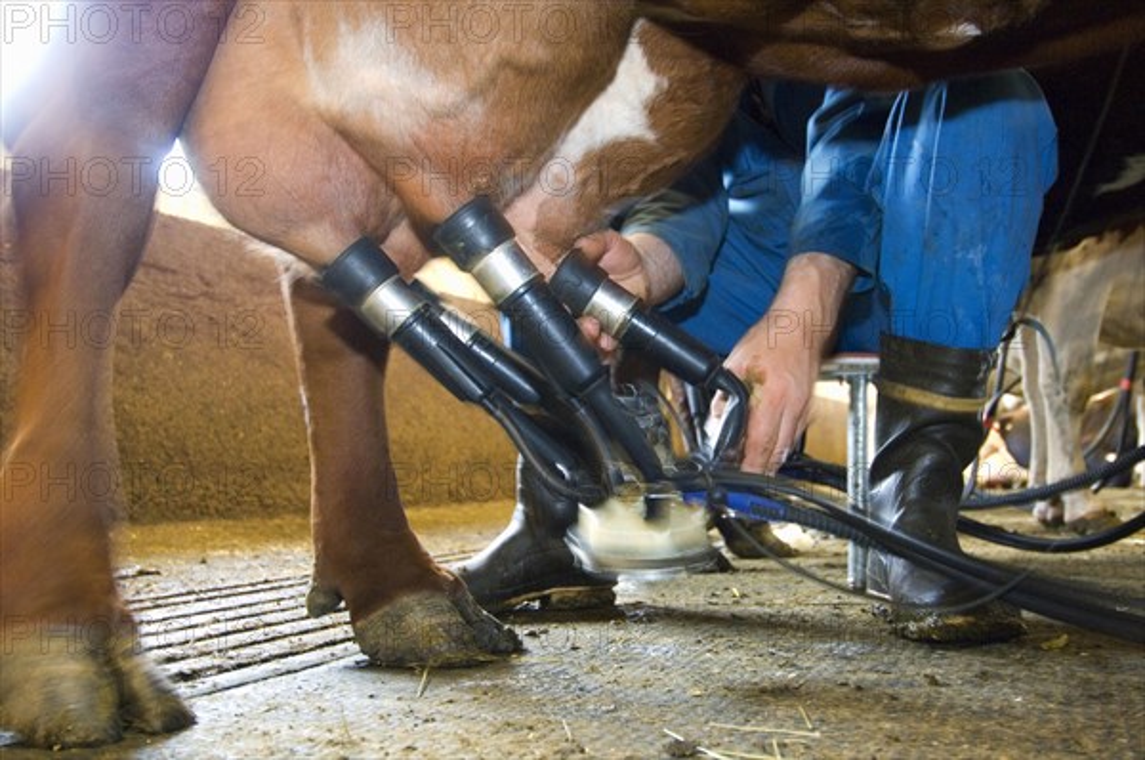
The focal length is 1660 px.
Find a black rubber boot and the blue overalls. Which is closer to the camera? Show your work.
Black rubber boot: pixel (928, 489), depth: about 194.1 cm
Blue overalls: pixel (867, 209), depth: about 213.8 cm
Comparison: 194.1 < 213.8
Answer: black rubber boot
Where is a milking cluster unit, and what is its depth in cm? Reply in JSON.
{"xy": [613, 432], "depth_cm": 166.9}
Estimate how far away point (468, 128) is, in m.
1.674
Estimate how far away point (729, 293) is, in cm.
255.5
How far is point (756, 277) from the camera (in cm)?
255.9
